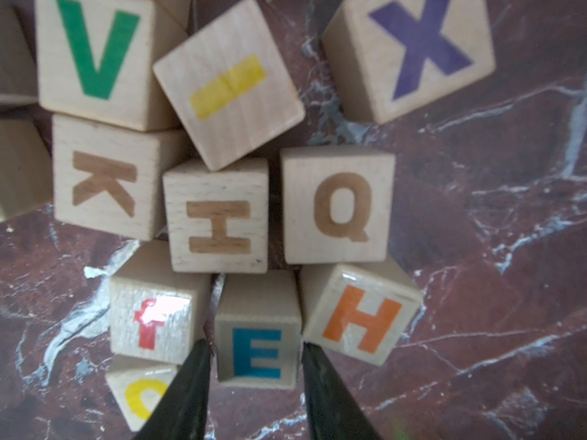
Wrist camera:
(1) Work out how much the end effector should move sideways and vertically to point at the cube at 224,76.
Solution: left by 0.9 cm and up by 8.5 cm
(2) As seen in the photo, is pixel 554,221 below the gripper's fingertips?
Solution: no
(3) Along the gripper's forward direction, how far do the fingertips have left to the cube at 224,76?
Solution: about 0.9 cm
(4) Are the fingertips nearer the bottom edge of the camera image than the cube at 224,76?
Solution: yes
